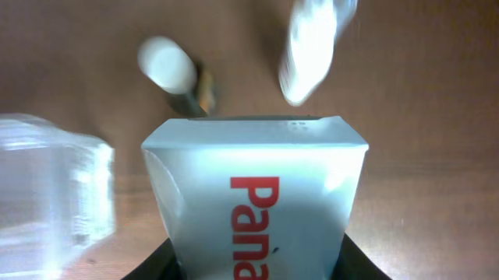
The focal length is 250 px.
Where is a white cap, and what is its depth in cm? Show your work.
Location: (165, 63)
Endpoints: (153, 81), (183, 51)
Size in pixels = sqrt((183 - 153)**2 + (81 - 51)**2) = 42 px
Actual size ~ 2.9 cm
Depth = focal length * actual size / size in pixels = 250 * 2.9 / 42 = 17.3 cm
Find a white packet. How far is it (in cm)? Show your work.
Location: (255, 178)
Endpoints: (157, 200), (353, 197)
Size in pixels = sqrt((353 - 157)**2 + (200 - 197)**2) = 196 px
Actual size ~ 4.8 cm
Depth = focal length * actual size / size in pixels = 250 * 4.8 / 196 = 6.1 cm
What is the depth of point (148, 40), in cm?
29.0
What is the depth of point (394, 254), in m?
0.265
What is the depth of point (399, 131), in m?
0.272
